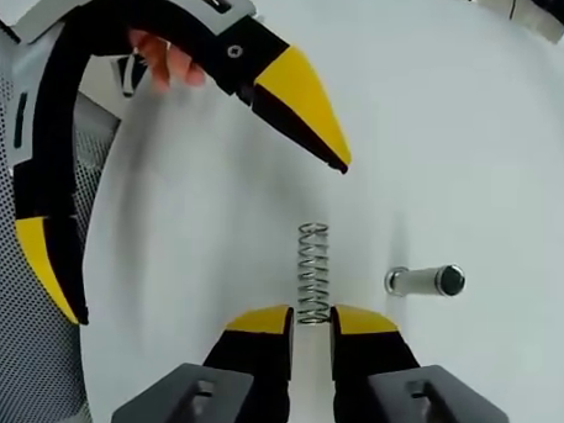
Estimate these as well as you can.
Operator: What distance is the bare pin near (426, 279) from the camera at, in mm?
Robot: 83 mm
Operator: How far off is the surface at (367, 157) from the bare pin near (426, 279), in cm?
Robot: 8.9 cm
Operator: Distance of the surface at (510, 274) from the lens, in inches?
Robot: 4.7 in
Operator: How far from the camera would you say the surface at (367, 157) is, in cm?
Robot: 15.0 cm
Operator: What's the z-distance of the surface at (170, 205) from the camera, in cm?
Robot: 15.2 cm
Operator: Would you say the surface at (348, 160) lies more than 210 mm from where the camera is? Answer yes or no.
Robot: no
